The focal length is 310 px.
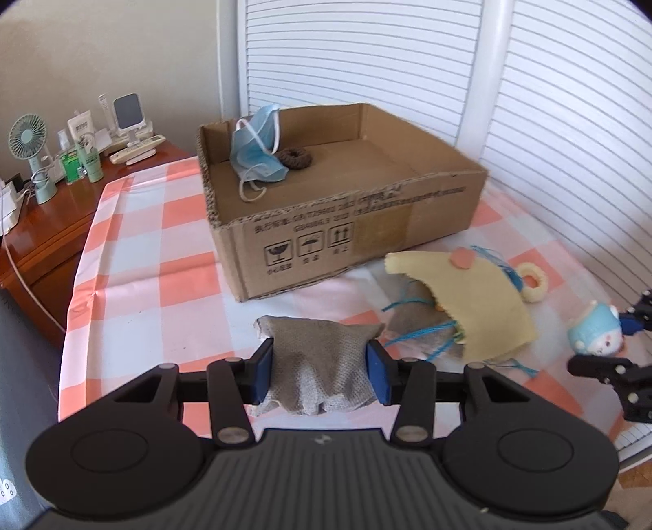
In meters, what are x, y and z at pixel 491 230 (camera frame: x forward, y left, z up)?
(0.308, -0.193, 0.047)

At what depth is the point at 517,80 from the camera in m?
0.32

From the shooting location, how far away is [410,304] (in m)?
0.21

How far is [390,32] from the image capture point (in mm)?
444

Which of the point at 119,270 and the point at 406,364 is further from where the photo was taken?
the point at 119,270

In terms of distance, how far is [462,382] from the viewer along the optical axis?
0.09 metres

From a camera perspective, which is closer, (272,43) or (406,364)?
(406,364)

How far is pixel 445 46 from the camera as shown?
39.4 cm

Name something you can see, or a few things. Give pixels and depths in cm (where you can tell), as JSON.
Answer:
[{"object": "wooden side cabinet", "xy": [53, 220]}, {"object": "orange-and-white checked plastic cover", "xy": [143, 245], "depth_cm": 27.3}]

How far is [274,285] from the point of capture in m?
0.23

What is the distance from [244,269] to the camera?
0.20 metres

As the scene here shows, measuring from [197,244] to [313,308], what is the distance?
13.6 cm

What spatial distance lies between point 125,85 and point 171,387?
3.007 ft

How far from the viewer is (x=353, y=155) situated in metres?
0.39

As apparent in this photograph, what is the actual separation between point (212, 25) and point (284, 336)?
3.271ft

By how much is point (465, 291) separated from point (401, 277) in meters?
0.06

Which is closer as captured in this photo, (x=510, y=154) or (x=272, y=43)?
(x=510, y=154)

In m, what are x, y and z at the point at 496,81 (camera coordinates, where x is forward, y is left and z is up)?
(0.344, -0.269, 0.296)
